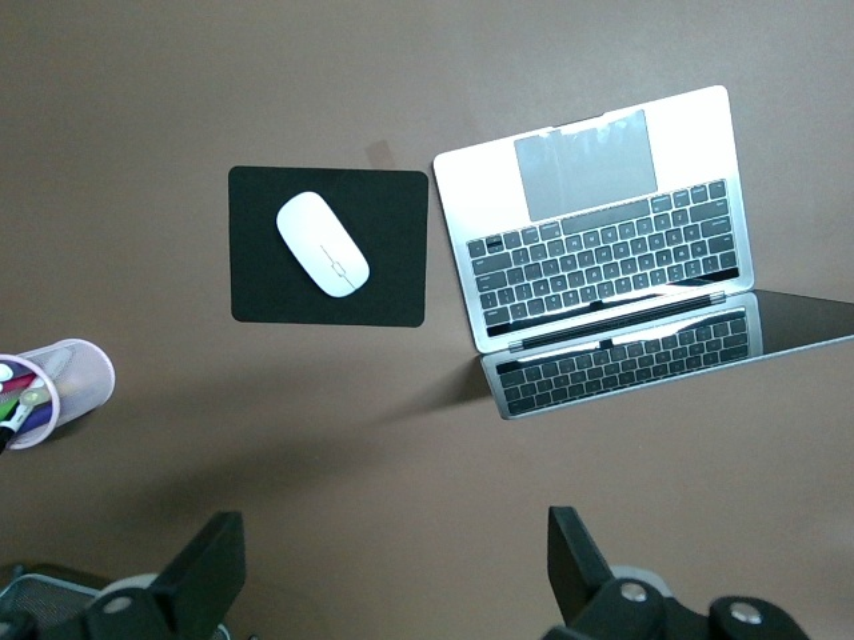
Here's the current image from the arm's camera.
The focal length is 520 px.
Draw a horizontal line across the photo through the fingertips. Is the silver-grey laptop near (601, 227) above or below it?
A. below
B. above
B

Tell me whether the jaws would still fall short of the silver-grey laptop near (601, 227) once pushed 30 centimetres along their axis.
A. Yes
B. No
A

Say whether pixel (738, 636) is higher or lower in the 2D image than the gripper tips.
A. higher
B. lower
B

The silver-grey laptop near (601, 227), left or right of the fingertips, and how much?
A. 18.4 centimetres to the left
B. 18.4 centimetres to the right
B

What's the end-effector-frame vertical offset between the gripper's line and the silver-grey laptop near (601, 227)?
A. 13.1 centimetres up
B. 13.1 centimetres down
A

